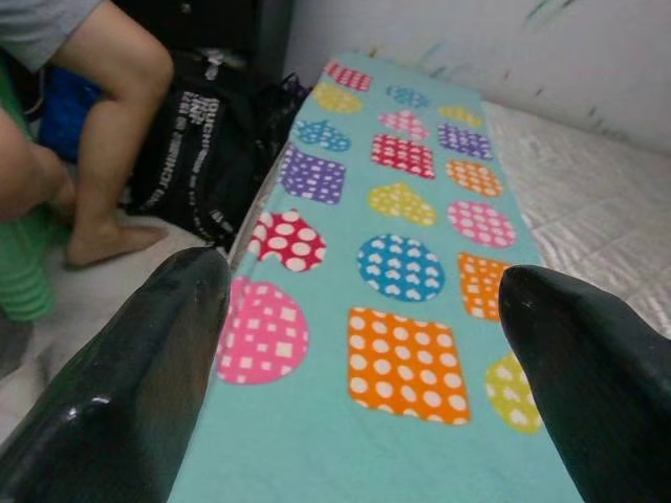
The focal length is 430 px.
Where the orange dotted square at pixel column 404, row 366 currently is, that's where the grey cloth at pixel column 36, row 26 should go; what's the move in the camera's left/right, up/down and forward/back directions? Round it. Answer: 22 inches right; 19 inches down; 8 inches back
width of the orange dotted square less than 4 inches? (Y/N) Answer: N
